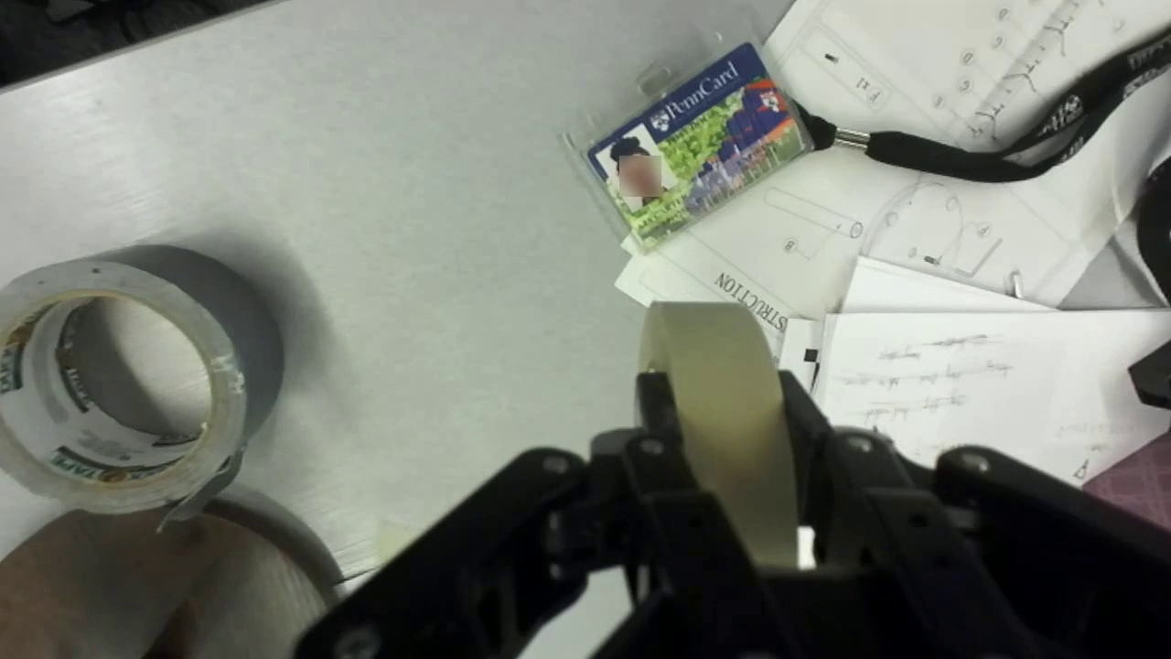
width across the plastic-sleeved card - 54 mm
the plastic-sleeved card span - 88 mm
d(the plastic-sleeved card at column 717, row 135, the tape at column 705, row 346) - 161 mm
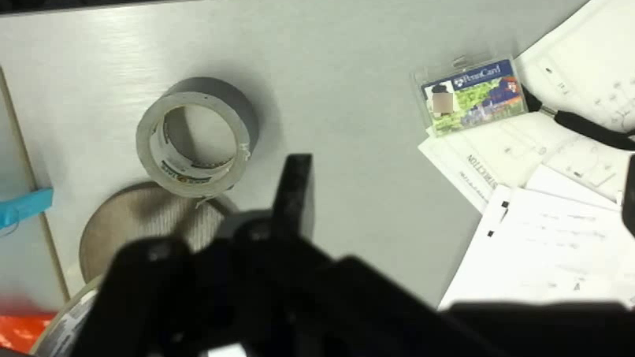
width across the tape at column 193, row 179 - 99 mm
